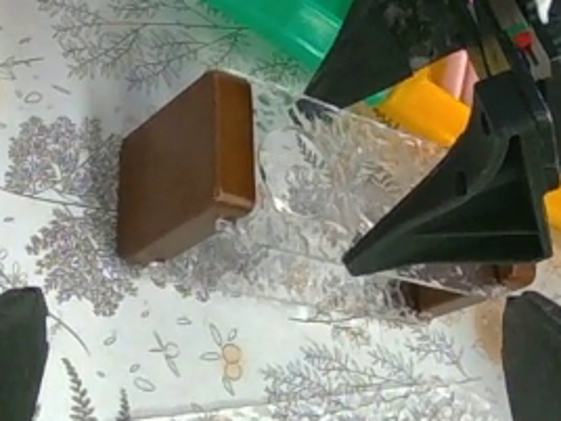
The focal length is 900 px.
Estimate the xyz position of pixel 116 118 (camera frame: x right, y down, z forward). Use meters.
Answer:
(-0.075, -0.043, 0.415)

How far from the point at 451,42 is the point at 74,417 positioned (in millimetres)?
221

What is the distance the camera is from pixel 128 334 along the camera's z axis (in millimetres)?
382

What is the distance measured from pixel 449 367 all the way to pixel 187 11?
0.784ft

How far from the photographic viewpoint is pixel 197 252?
1.370 feet

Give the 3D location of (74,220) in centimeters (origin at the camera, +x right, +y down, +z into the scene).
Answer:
(-8.7, 0.4, 38.4)

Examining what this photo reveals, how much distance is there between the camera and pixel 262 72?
485 mm

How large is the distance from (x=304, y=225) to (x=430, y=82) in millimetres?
108

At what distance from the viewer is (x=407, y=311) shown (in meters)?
0.490

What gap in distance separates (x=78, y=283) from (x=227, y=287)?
0.075 meters

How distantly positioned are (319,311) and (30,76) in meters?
0.179

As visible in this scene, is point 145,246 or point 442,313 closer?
point 145,246

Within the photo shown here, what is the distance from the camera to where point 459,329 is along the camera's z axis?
1.682ft

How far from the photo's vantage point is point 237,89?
14.14 inches

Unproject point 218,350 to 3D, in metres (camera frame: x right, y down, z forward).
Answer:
(-0.028, 0.063, 0.408)

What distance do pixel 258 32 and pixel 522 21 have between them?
0.650ft

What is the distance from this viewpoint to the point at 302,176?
478mm

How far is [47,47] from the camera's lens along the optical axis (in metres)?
0.404

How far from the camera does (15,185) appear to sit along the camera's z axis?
0.372 m
